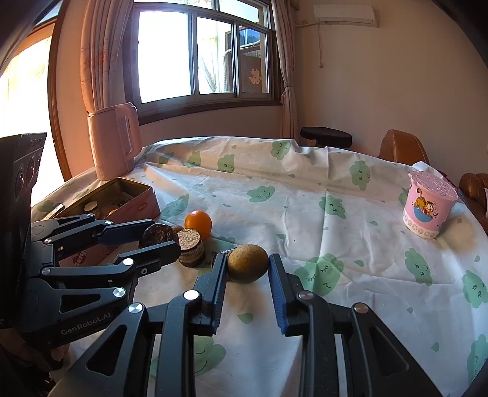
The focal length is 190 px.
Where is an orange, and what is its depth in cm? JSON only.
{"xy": [199, 221], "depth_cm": 22.0}
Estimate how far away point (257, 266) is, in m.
0.106
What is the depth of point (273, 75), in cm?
182.5
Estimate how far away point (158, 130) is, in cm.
115.6
